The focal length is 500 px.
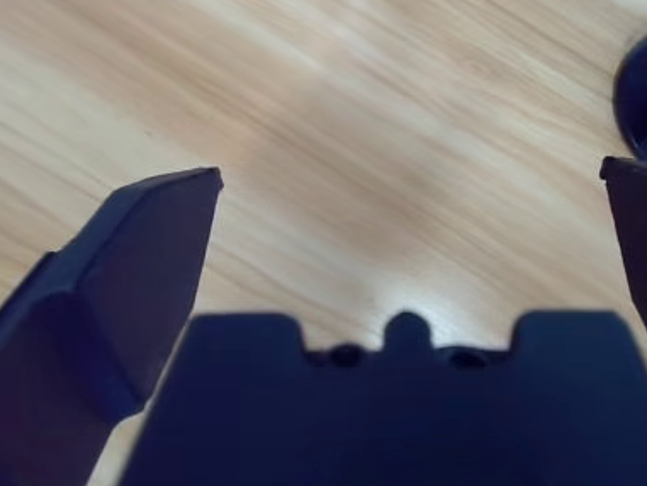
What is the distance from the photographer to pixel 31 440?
0.261 ft

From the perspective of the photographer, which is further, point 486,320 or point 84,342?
point 486,320

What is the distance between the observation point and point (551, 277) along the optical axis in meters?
0.293

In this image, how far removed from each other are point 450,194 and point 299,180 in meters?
0.092

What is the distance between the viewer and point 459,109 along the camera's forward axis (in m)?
0.302

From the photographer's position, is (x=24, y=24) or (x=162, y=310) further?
(x=24, y=24)

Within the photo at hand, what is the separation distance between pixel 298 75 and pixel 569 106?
17.3 cm

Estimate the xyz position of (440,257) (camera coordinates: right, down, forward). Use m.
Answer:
(0.070, 0.009, 0.299)

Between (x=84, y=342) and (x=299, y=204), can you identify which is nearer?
(x=84, y=342)

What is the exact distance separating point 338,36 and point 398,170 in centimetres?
9.3

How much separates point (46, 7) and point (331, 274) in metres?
0.234

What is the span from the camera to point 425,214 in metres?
0.301

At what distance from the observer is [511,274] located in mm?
295

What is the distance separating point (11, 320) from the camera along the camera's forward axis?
7.7cm

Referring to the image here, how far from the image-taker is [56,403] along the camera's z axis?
85mm

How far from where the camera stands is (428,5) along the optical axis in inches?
12.03

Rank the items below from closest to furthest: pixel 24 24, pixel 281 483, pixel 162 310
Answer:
pixel 281 483, pixel 162 310, pixel 24 24

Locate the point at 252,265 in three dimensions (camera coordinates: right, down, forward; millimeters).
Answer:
(-40, 13, 307)

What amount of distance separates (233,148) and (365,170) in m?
0.079

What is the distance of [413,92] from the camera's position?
0.998 ft

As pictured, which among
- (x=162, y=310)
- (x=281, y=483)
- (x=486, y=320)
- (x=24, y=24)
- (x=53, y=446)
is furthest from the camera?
(x=24, y=24)

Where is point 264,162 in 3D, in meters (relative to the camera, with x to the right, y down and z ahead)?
(-0.035, -0.048, 0.309)

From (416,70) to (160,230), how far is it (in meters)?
0.242
